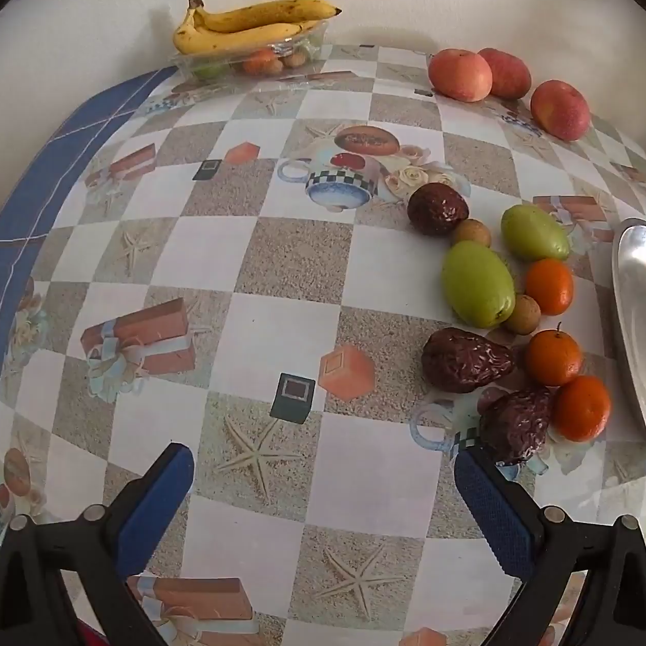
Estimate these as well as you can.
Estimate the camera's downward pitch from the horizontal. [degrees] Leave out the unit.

69

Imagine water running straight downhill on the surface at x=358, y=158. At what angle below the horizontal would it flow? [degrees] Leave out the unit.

0

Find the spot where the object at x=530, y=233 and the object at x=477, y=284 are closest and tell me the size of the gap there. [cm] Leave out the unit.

3.5

